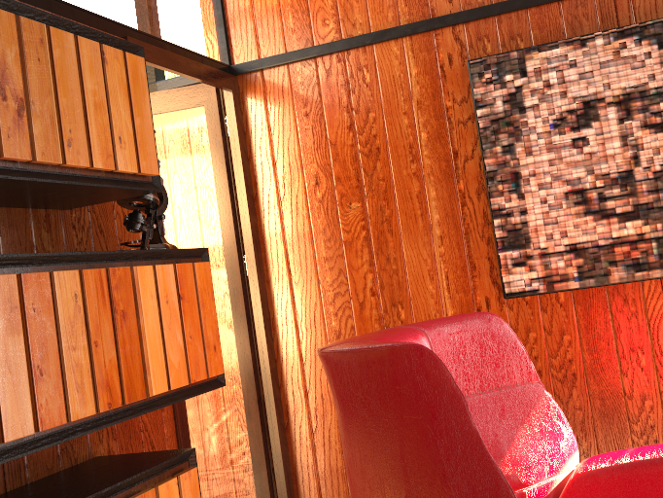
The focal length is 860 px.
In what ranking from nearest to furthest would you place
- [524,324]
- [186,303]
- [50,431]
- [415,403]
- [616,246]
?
[415,403], [50,431], [186,303], [616,246], [524,324]

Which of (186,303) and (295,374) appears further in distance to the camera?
(295,374)

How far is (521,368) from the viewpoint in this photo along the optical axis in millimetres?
1708

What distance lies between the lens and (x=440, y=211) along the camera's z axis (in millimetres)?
3172

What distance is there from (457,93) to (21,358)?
1.94 m

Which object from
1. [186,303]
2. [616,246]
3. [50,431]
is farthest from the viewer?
[616,246]

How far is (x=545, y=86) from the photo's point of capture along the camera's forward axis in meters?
2.97

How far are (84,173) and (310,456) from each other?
5.74 feet

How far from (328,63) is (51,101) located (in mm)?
1600

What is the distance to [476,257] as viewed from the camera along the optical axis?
3.13 meters

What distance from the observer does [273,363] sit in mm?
3402

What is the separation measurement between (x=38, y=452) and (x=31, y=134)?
2.67 ft

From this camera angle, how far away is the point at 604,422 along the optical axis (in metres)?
2.97

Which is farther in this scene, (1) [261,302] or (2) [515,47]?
(1) [261,302]

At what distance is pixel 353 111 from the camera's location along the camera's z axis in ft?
10.8

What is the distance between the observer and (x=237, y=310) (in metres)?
3.41

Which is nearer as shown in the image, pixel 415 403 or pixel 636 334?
pixel 415 403

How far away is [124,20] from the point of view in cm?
283

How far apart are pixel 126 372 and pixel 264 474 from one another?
1506 mm

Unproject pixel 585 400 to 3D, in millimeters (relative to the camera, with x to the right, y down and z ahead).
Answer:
(891, 530, 2993)

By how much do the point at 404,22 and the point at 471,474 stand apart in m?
2.32

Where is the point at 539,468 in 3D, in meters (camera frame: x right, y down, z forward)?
(0.40, 0.42, 1.64)

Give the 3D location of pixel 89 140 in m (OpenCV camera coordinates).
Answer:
(-0.55, -0.25, 2.00)
